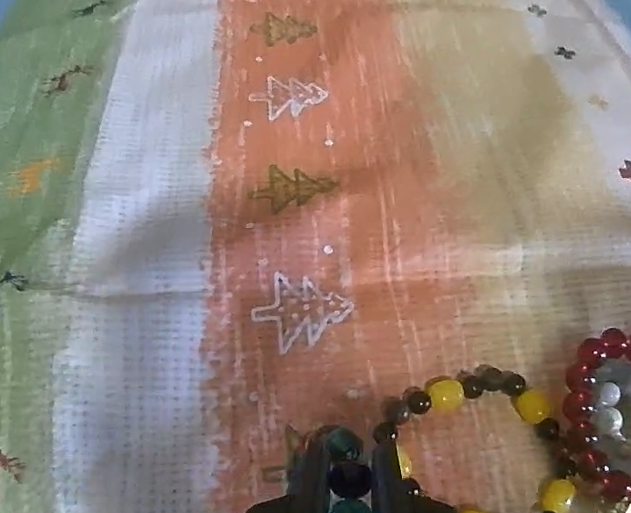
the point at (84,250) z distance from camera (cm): 23.5
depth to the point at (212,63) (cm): 30.9
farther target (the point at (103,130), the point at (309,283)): point at (103,130)
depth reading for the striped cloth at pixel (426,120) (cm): 28.6
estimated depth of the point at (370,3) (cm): 35.0
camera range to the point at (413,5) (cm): 35.2
